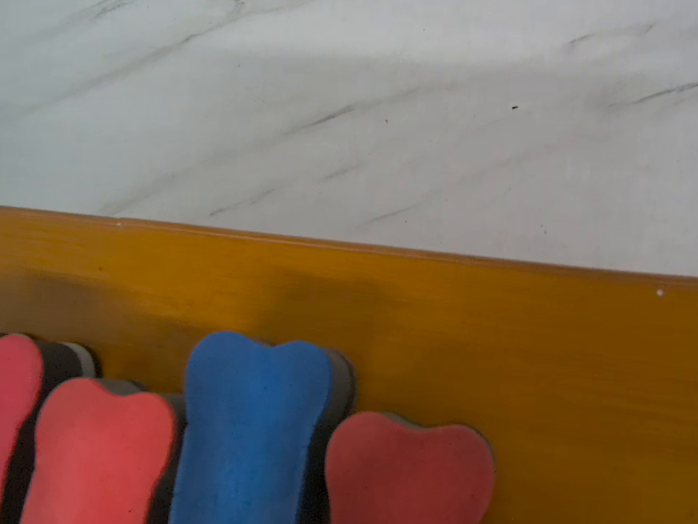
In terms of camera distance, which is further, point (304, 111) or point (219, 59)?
point (219, 59)

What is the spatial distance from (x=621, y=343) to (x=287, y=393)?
8.4 cm

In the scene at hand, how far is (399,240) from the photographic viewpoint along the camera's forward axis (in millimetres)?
287

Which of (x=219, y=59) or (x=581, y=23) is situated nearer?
(x=581, y=23)

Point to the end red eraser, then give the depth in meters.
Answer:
(402, 498), 0.099 meters

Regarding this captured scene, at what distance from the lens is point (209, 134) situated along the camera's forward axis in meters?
0.342

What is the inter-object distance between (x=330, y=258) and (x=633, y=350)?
0.085 metres

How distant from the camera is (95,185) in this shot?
1.177ft

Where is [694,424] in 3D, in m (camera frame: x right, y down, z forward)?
(0.084, 0.037, 0.103)

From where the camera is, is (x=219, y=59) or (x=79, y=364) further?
(x=219, y=59)

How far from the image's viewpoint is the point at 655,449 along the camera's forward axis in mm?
104

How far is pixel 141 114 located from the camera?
36.1 centimetres

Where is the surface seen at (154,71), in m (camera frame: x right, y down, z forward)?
(-0.130, -0.121, 0.367)

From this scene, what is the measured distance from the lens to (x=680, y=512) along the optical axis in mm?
100

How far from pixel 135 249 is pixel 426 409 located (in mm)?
100

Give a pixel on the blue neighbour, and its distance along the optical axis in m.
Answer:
(246, 462), 0.114 m

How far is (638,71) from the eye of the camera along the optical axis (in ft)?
0.876

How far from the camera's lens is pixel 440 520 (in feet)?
0.315

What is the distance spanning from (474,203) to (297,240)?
16.2cm
